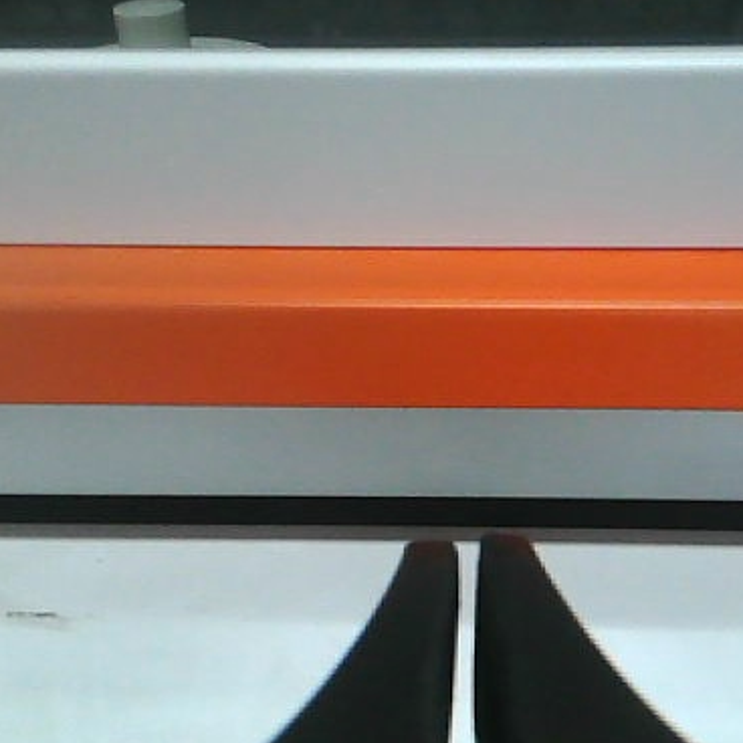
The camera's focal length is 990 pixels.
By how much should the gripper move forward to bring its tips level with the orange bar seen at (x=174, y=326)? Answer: 8.4 cm
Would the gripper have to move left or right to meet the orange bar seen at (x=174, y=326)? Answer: left
